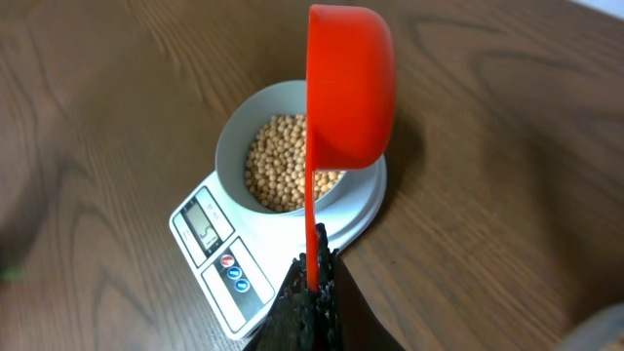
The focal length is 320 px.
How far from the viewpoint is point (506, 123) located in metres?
0.287

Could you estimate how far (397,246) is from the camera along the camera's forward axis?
0.908ft

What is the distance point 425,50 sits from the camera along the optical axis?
0.343 metres

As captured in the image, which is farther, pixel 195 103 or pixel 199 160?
pixel 195 103

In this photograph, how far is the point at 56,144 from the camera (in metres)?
0.479

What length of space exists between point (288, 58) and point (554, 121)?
0.953ft

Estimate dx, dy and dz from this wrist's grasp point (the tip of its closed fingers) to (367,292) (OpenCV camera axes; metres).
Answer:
(0.050, 0.067, 0.175)

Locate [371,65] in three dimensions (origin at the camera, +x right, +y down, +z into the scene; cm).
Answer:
(2.0, -3.4, 9.8)

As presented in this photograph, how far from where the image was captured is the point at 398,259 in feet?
0.893

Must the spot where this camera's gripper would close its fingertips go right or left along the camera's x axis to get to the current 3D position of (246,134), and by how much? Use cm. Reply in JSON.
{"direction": "left", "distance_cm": 5.7}

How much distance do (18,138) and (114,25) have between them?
249mm

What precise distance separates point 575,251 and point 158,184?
417 millimetres

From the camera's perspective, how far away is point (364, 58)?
0.098 metres

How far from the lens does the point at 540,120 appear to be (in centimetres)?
27.9

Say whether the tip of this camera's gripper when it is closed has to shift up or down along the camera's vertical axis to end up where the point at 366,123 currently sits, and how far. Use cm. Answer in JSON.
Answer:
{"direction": "up", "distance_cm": 5.1}

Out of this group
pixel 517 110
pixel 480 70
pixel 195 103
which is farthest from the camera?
pixel 195 103

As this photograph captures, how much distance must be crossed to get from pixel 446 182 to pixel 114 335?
1.206ft

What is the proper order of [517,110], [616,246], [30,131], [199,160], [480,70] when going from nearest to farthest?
[616,246] < [517,110] < [480,70] < [199,160] < [30,131]

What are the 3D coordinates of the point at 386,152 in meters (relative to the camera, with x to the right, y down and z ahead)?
(0.076, -0.021, 0.312)

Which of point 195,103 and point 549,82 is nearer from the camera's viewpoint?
point 549,82

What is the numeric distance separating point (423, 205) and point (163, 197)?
0.960 feet

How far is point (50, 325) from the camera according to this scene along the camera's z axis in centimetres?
35.9

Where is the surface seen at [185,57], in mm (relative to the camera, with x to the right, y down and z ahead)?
(-181, -172, 463)

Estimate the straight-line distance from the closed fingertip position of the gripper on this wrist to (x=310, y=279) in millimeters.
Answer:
20

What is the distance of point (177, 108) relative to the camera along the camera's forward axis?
16.80 inches

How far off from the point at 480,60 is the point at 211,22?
376 mm

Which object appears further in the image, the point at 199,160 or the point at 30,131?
the point at 30,131
